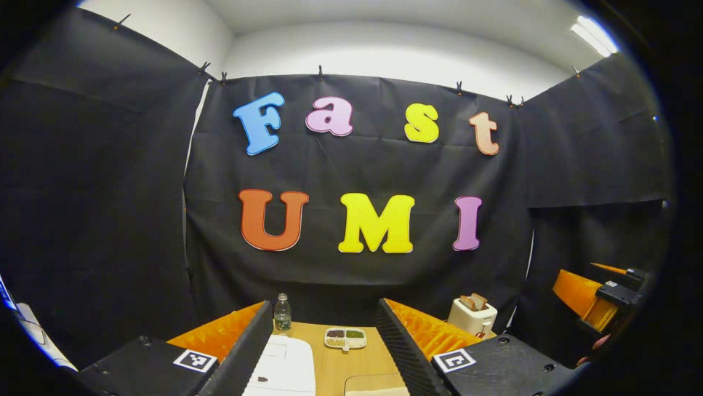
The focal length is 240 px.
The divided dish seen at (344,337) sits seventy-one centimetres from the camera.
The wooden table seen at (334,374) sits forty-eight centimetres from the camera.
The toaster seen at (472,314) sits sixty-two centimetres from the camera.
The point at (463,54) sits one hundred thirty-two centimetres from the camera.
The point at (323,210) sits ninety-nine centimetres from the camera.
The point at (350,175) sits one hundred two centimetres from the camera.
